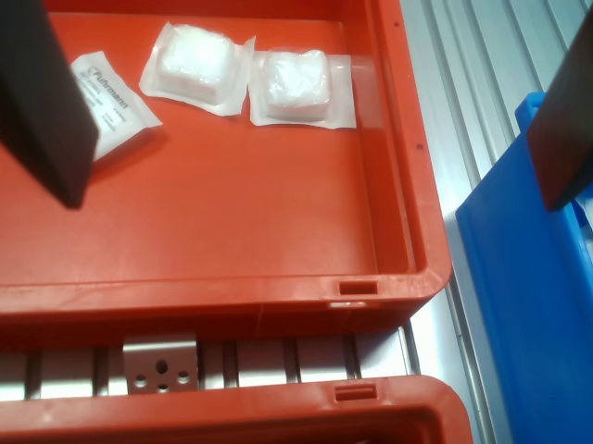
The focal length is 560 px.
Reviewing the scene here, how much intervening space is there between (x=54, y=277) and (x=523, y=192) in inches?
11.83

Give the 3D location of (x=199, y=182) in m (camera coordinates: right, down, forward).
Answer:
(-0.071, -0.025, 0.415)

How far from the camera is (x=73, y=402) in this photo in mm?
270

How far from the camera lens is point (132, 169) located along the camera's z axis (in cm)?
41.2

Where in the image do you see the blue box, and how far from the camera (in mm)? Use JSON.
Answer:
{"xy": [528, 278], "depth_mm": 339}

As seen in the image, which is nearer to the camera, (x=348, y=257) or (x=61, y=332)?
(x=61, y=332)

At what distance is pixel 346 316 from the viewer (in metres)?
0.337

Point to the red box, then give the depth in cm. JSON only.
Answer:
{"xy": [233, 213], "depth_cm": 40.8}

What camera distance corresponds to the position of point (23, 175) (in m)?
0.399

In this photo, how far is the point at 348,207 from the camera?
421mm

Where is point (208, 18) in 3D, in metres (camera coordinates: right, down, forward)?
(-0.075, -0.168, 0.483)

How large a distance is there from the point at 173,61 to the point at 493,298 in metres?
0.284

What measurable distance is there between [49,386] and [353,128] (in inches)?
11.06

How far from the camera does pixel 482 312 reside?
0.398 m

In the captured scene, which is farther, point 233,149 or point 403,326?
point 233,149

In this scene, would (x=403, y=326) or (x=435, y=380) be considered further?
(x=403, y=326)

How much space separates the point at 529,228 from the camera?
33.4 centimetres

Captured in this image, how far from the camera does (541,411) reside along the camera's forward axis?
333mm

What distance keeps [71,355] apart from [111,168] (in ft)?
0.438
